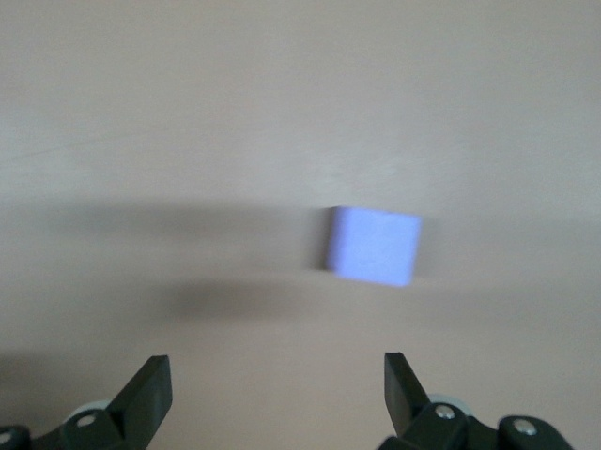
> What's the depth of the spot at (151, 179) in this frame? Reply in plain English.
Its depth is about 33.5 cm.
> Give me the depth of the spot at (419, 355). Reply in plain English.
I'd say 36.4 cm.
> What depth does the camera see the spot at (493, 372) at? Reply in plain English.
The spot at (493, 372) sits about 37.0 cm away.
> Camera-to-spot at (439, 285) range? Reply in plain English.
About 36.0 cm.
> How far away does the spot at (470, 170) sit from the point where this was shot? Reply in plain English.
About 35.4 cm from the camera.
